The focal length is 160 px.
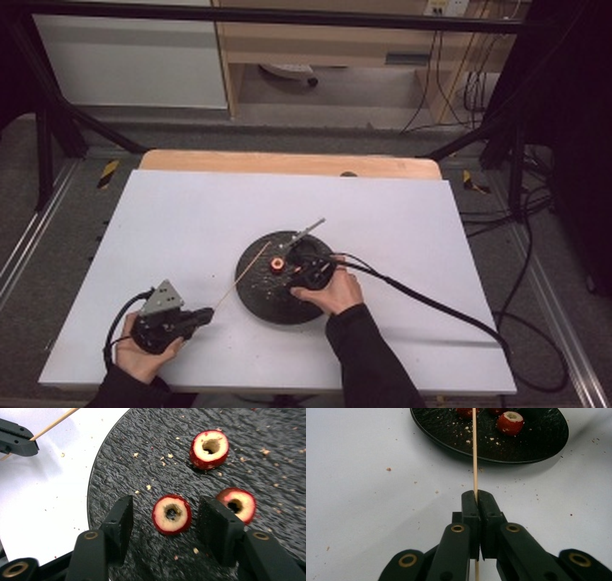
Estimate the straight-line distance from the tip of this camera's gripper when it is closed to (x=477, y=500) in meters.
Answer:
0.016

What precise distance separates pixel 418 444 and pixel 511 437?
0.378ft

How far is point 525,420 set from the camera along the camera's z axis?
0.223 m

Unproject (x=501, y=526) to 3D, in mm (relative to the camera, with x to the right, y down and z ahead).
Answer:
(19, 15, 71)

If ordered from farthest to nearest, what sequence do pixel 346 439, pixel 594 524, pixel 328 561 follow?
pixel 346 439 > pixel 594 524 > pixel 328 561

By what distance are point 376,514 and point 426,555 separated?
8.9 cm

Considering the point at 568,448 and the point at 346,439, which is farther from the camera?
the point at 568,448

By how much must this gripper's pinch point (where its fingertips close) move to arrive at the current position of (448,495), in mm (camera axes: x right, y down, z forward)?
(-20, -7, 38)

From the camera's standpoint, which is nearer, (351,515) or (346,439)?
(351,515)

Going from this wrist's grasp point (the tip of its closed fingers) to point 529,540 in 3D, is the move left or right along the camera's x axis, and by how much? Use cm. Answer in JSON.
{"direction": "right", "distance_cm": 1.8}

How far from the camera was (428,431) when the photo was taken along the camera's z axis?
0.540ft

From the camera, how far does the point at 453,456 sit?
7.13 inches

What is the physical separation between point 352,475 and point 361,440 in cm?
5.3

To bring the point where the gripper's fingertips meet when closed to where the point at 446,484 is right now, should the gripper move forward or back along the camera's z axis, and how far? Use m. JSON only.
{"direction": "forward", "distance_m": 0.045}

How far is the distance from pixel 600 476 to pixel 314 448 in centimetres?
32.9

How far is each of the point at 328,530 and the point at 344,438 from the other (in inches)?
4.43

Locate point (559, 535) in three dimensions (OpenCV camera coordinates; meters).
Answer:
(0.091, 0.037, 0.141)

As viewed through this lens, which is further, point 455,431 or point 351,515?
point 455,431

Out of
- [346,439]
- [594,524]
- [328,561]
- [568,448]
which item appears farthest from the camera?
[568,448]

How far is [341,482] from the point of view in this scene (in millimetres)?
146

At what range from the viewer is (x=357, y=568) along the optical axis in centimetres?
11.0

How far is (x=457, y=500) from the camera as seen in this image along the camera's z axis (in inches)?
5.88

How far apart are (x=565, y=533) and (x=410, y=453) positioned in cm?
17.6

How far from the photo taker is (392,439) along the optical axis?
18.6 centimetres

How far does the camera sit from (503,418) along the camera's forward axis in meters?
0.188

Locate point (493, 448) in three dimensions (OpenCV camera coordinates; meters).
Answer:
(0.038, -0.052, 0.176)

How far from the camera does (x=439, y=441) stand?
158 mm
